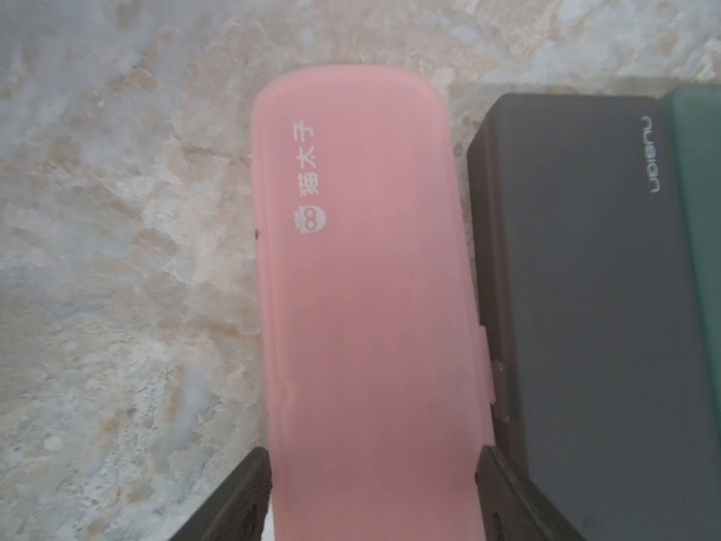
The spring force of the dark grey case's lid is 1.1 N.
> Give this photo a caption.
Gripper fingers reach over a row of long cases on a marbled surface.
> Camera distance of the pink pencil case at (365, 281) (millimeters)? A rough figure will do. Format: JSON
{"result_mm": 101}
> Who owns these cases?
I can't tell from the photo who owns them.
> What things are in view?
A pink case, a dark grey case, part of a green case and two dark gripper fingers are in view on a marbled surface.
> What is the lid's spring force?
1.1 N
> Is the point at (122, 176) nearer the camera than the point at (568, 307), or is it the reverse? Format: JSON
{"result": "point at (568, 307)"}
